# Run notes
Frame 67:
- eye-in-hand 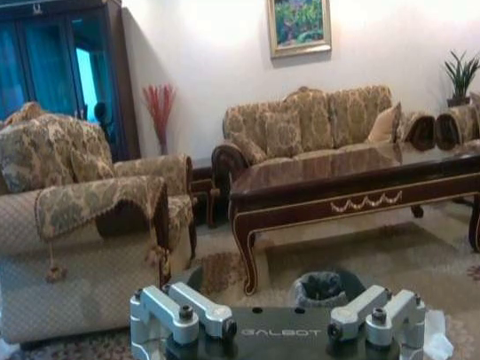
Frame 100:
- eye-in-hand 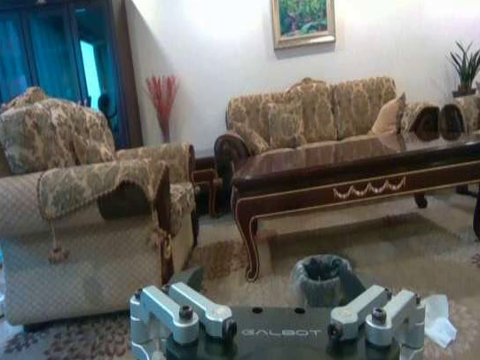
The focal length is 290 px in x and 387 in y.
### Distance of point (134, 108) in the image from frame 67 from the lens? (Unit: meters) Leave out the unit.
3.69

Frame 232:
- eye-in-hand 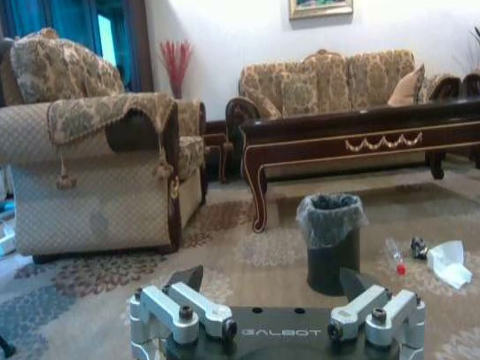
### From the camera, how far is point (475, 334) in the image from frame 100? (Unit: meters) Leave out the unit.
1.11

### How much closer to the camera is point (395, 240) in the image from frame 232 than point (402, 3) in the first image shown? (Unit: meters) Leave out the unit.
2.04

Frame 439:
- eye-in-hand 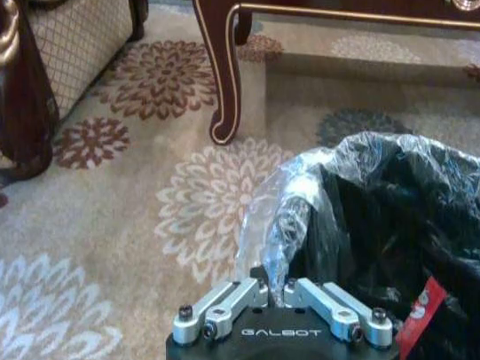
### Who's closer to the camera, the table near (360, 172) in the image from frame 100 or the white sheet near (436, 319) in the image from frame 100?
white sheet

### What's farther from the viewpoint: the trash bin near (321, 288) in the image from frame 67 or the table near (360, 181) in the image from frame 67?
table

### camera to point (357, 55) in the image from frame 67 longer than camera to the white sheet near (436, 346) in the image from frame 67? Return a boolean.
True

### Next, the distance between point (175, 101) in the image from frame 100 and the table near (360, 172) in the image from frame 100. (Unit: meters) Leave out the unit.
2.61

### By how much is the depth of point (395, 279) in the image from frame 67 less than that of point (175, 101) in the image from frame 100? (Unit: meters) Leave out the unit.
2.03

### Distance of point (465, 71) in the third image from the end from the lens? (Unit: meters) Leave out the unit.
3.25

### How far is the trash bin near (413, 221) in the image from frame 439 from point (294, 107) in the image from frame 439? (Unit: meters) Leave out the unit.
0.84

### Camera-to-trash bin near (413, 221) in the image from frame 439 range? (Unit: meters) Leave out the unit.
0.23

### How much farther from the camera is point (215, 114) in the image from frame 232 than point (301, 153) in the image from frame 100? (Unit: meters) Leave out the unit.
1.38

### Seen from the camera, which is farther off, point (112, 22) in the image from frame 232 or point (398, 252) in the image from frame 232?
point (112, 22) in the image from frame 232

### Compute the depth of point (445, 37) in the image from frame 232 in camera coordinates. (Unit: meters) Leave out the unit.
3.34

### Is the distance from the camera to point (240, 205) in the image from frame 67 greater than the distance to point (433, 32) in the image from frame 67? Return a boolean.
False

